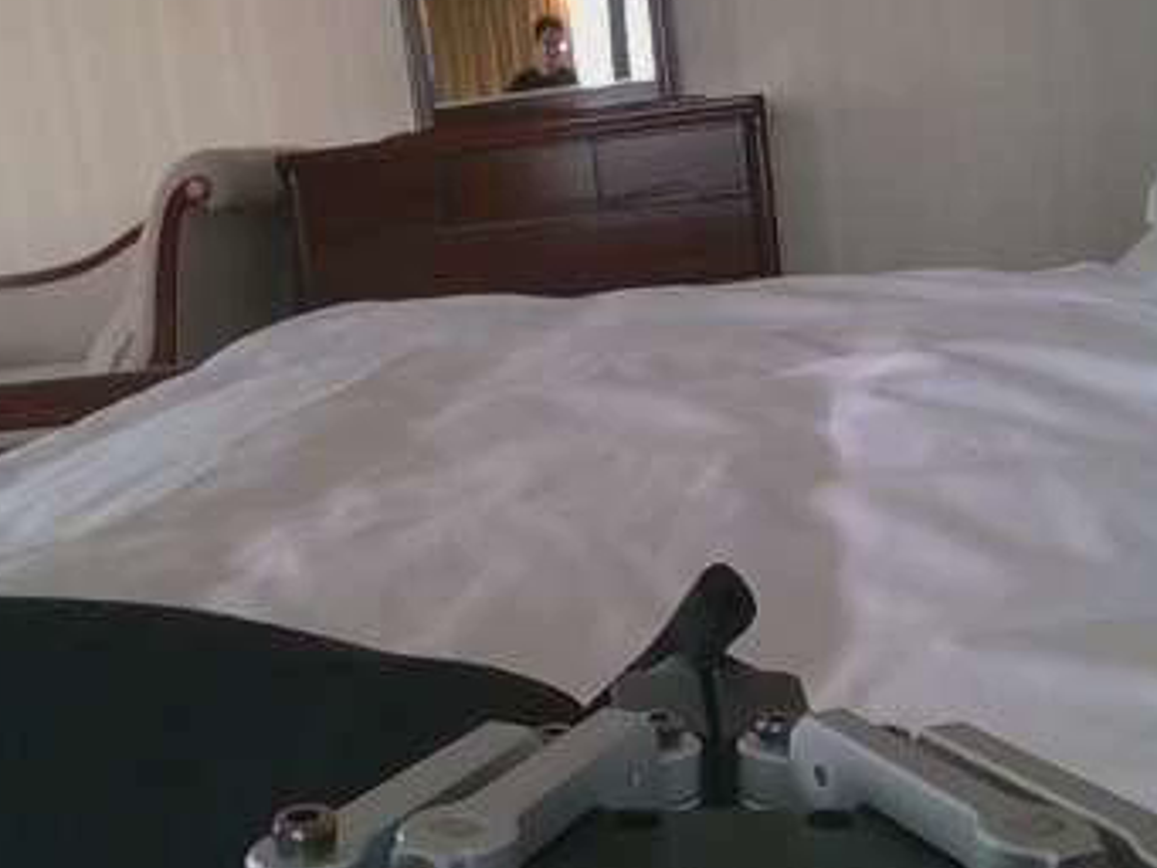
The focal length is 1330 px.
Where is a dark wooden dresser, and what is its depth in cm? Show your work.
Position in the image: (520, 201)
Edges: (296, 220), (770, 185)
Size in pixels = √((770 − 296)² + (220 − 185)²) = 475 px
Physical size ≈ 113.3 cm
Depth = focal length × physical size / size in pixels = 1330 × 113.3 / 475 = 317.2 cm
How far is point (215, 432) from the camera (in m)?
0.923
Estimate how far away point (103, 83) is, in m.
3.672
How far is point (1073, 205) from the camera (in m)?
3.404
